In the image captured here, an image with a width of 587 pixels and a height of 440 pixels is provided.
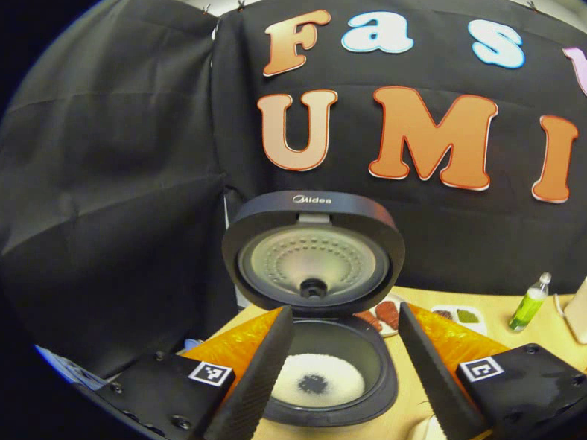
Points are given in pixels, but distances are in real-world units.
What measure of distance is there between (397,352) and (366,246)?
348mm

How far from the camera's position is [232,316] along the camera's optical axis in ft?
3.947

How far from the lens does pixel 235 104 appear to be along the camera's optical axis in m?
0.881

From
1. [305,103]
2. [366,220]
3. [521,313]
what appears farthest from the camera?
[305,103]

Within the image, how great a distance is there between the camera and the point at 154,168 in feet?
2.337

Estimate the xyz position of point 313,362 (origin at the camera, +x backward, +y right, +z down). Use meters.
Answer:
(-0.373, 0.024, 0.304)

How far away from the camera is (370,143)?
0.626 meters

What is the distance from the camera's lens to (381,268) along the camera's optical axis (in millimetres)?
290

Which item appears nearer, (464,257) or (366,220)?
(366,220)

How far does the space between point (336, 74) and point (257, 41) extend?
45.1 cm

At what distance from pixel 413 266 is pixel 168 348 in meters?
1.035

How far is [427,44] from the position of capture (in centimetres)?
42.1

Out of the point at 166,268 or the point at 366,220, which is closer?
the point at 366,220

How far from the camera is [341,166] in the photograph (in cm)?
70.2

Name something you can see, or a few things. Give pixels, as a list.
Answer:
- rice cooker [339,414]

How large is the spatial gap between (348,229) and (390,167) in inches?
18.24

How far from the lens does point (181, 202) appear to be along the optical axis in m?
0.832

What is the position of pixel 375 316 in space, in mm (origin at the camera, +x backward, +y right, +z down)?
(-533, 196, 281)
